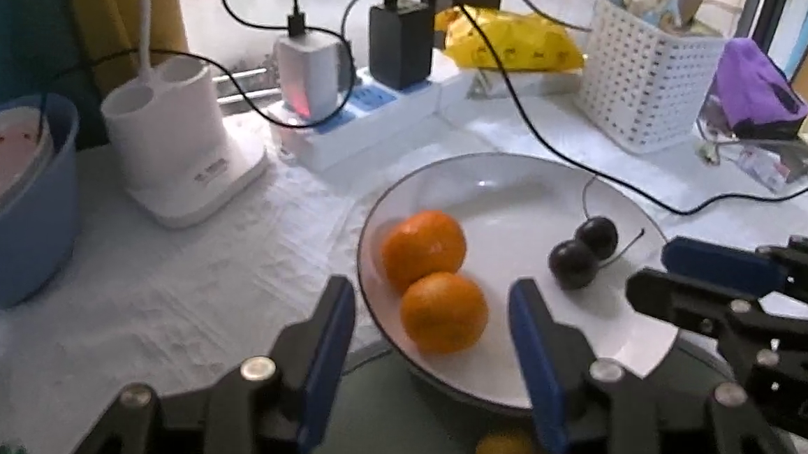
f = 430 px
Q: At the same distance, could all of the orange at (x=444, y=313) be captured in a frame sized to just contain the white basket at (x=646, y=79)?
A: Yes.
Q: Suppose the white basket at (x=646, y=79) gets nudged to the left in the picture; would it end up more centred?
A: Yes.
